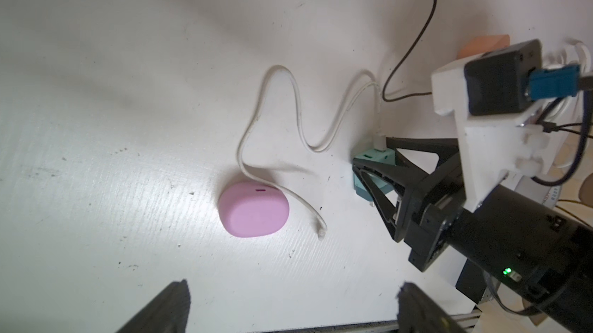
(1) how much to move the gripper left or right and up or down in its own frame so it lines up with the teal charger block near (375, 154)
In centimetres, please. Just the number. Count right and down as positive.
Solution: [8.9, 2.1]
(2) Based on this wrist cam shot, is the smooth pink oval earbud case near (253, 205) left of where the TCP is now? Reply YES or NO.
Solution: YES
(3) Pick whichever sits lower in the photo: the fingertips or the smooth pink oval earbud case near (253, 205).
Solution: the fingertips
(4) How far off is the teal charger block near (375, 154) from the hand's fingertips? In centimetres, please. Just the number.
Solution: 19.1
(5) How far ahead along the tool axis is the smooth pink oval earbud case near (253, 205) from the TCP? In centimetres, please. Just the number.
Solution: 9.1
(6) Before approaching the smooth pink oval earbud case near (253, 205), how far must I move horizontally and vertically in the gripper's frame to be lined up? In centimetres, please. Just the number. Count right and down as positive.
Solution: [-3.2, 2.6]
